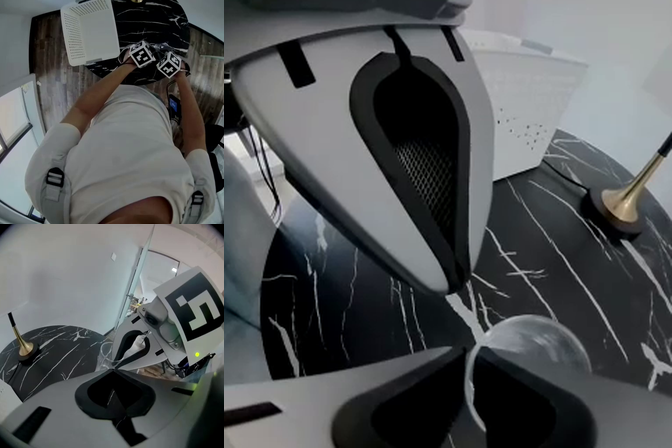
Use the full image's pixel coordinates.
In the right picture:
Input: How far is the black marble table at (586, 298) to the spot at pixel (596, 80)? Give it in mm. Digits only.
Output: 650
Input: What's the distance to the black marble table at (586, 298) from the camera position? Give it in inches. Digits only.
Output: 9.5
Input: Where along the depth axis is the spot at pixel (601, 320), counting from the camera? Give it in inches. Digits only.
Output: 8.6
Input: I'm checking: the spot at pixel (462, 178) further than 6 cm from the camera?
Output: Yep.
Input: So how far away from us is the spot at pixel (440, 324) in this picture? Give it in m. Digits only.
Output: 0.227
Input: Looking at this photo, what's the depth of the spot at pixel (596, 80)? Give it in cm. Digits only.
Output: 48.6
